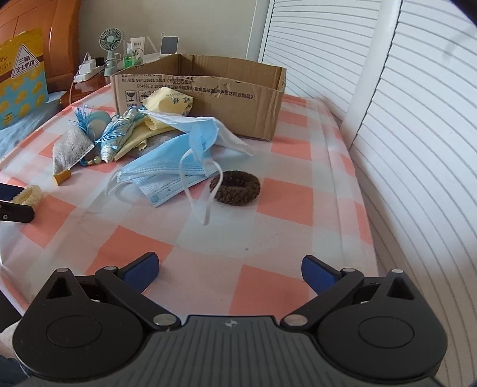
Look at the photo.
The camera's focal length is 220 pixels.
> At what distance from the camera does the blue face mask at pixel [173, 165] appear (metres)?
The depth is 0.214 m.
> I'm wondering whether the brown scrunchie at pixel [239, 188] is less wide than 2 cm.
no
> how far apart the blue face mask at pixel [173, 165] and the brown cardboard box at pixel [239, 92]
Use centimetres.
Around 12.8 cm.
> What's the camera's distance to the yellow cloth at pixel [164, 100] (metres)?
Approximately 0.243 m.
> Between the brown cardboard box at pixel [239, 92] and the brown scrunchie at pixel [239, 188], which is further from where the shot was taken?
the brown cardboard box
